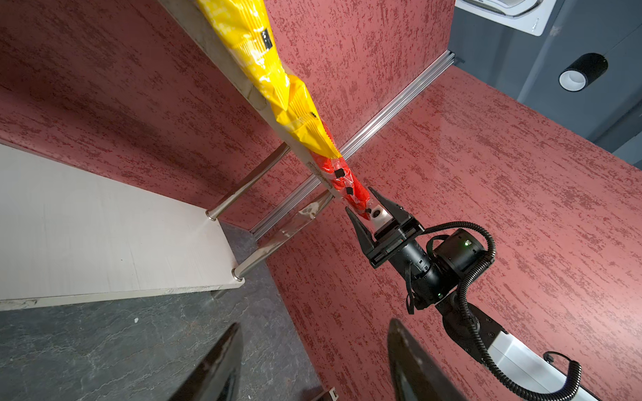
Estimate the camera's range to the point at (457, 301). 35.5 cm
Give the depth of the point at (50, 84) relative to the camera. 34.8 cm
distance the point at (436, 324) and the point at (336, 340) 28.6 cm
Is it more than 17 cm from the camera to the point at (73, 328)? yes
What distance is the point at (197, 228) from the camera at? 49.8 cm
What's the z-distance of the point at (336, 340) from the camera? 71.1 cm
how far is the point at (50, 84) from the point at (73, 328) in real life 34.0 cm
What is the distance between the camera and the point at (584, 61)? 158.8 cm
